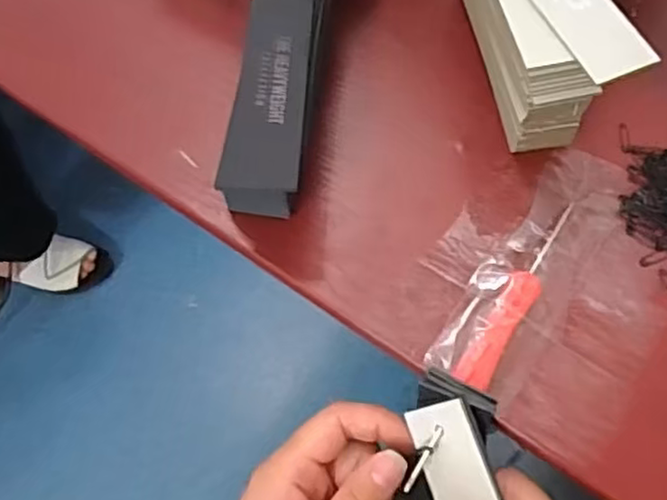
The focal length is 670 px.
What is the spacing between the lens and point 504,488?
29.3 centimetres

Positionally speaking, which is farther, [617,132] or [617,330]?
[617,132]

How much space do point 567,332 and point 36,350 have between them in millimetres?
1042

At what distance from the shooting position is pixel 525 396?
29.4 centimetres

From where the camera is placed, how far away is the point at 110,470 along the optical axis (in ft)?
3.718

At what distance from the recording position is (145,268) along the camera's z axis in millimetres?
1194

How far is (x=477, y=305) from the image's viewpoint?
31.1cm

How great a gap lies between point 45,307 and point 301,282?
96.0cm

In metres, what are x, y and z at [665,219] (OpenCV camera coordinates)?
(0.167, -0.015, 0.325)

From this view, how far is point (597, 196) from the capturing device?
0.334m

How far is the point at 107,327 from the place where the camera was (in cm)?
117.9

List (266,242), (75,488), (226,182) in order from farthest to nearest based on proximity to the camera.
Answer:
(75,488) > (266,242) > (226,182)

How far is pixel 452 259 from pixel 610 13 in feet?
0.440

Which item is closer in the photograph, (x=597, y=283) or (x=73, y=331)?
(x=597, y=283)

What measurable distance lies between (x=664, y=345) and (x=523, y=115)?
123 millimetres

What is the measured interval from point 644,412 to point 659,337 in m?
0.037

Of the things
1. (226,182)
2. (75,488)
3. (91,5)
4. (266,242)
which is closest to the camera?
(226,182)

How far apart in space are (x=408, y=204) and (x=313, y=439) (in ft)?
0.401

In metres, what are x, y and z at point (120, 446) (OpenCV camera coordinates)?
(-0.337, 0.310, 1.140)

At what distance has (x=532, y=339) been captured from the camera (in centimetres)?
30.3

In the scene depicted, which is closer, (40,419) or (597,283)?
(597,283)

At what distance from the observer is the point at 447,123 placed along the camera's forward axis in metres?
0.362

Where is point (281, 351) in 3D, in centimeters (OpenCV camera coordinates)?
(-8.4, 16.7, 115.5)
